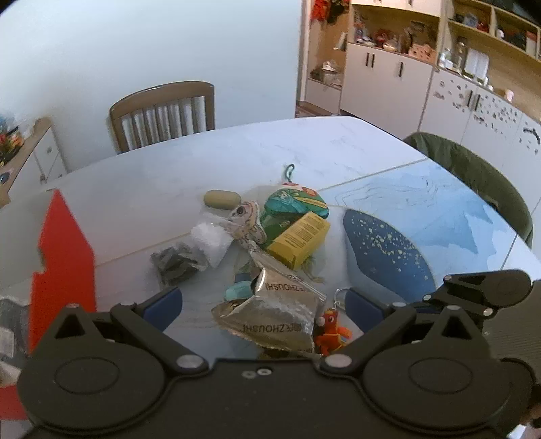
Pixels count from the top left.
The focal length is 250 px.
depth of the point at (288,271)	22.1 cm
more distant of the point at (159,40) / the point at (225,314)	the point at (159,40)
camera range to the point at (351,80)	212.9 cm
the point at (144,136) depth	95.2 cm
distance the point at (159,40) to the point at (225,314)	113.0 cm
straight-line distance the point at (288,271) to the point at (113,177)	38.3 cm
